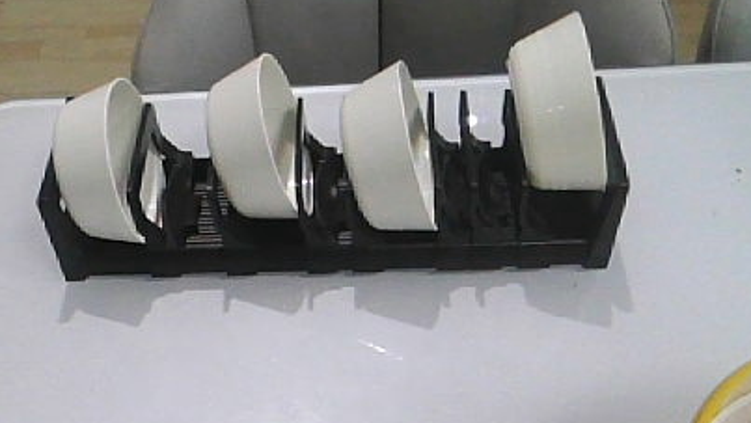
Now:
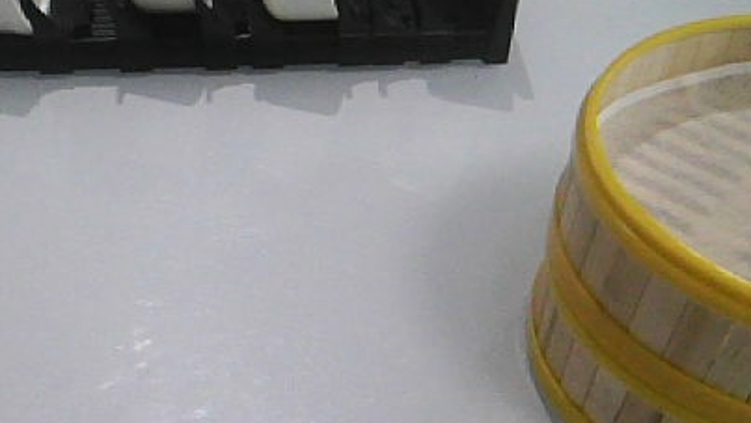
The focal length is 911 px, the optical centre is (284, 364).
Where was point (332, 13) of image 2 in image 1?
[431, 225]
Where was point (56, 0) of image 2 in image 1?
[165, 202]
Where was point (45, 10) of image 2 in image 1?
[154, 217]
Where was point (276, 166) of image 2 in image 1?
[376, 390]
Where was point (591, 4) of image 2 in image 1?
[693, 191]
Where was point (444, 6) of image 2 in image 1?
[542, 212]
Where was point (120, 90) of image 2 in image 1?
[226, 294]
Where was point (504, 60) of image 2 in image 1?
[604, 265]
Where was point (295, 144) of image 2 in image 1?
[394, 363]
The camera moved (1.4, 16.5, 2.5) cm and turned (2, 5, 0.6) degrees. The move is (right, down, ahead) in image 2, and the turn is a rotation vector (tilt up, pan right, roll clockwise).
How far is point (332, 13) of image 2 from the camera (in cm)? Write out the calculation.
Same point in image 1: (431, 225)
Lens distortion: small
Without the rotation = (431, 225) rotated by (-2, -5, -0.6) degrees = (349, 258)
Disparity in y = 258 - 13 = 245 px
Pixels from centre = 258 - 364 = -106 px
Depth = (focal length · move down - pixels from centre · move ahead) / disparity = (911 · 16.5 - (-106) · 2.5) / 245 = (15031.5 - (-265)) / 245 = 15296.5 / 245 = 62.4 cm
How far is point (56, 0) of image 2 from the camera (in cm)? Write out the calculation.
Same point in image 1: (165, 202)
Lens distortion: small
Without the rotation = (165, 202) rotated by (-2, -5, -0.6) degrees = (82, 234)
Disparity in y = 234 - 0 = 234 px
Pixels from centre = 234 - 364 = -130 px
Depth = (focal length · move down - pixels from centre · move ahead) / disparity = (911 · 16.5 - (-130) · 2.5) / 234 = (15031.5 - (-325)) / 234 = 15356.5 / 234 = 65.6 cm
